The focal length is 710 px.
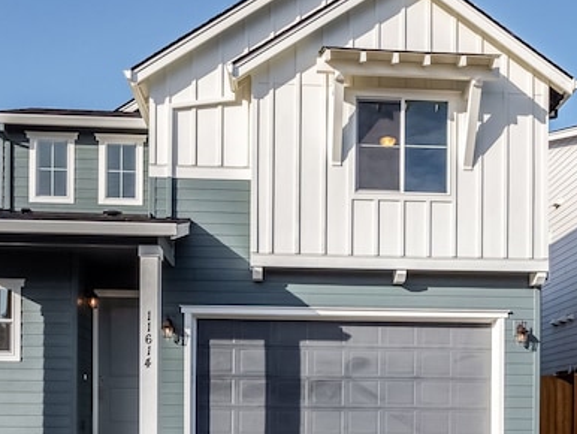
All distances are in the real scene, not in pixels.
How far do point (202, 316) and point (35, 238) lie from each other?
251 cm

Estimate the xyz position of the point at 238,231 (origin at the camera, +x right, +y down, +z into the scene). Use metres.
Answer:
(-0.72, 0.21, 10.18)

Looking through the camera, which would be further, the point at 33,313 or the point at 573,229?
the point at 573,229

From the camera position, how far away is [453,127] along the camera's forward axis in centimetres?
1029

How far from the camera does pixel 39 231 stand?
29.2ft

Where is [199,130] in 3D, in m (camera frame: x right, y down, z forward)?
(-1.29, -1.24, 10.41)

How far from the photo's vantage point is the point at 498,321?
10296mm

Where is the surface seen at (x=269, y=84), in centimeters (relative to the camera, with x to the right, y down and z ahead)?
(-27, -186, 1021)

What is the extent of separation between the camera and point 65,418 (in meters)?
10.1

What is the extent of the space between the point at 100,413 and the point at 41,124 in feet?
15.3

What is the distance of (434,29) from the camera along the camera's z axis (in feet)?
34.7

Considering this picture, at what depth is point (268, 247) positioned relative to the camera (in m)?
9.97

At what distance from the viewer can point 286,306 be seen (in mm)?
10086

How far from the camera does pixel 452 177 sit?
1021cm

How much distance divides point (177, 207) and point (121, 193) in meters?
1.76

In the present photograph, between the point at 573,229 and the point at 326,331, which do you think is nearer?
the point at 326,331

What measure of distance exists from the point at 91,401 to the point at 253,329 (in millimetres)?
2822

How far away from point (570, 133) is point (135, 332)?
961 centimetres

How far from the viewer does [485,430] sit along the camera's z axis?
10186mm

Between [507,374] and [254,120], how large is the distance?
512 centimetres

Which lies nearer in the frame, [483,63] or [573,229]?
[483,63]
